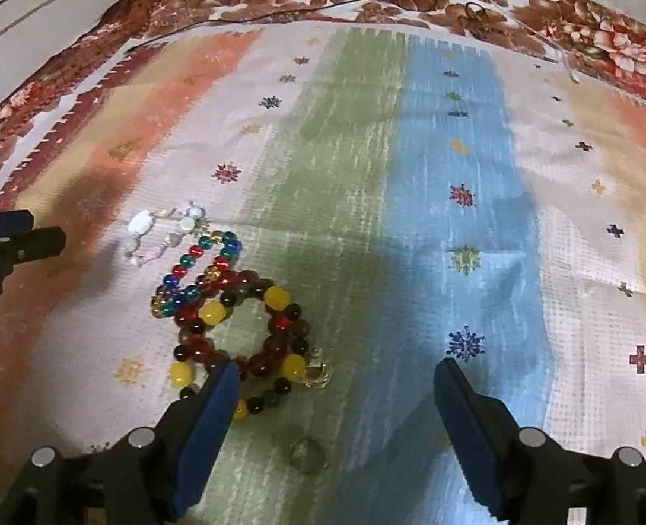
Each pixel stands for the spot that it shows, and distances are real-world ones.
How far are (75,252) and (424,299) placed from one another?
275mm

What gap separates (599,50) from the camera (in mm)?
477

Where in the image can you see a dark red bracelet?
(274,346)

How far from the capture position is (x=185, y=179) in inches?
11.54

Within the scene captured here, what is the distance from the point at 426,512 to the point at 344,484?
0.044 metres

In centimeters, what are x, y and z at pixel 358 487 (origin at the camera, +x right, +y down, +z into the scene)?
(1.7, 11.1, 15.5)

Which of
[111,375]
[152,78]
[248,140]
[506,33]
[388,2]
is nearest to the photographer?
[111,375]

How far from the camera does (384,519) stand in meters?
0.142

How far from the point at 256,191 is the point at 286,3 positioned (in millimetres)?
533

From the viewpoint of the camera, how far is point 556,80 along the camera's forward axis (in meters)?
0.398

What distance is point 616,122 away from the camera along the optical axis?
1.122ft

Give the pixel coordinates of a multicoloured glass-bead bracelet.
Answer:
(197, 275)

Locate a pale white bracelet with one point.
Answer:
(161, 236)

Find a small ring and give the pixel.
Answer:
[306,453]

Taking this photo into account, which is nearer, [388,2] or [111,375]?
[111,375]

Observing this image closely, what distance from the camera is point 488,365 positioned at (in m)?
0.185

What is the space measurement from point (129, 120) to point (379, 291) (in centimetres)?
35.8

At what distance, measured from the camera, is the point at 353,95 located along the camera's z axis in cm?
35.8

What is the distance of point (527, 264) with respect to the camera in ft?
0.708

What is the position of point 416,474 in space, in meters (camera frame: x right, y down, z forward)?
(0.045, 0.105, 0.154)

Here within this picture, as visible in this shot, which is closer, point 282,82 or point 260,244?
point 260,244
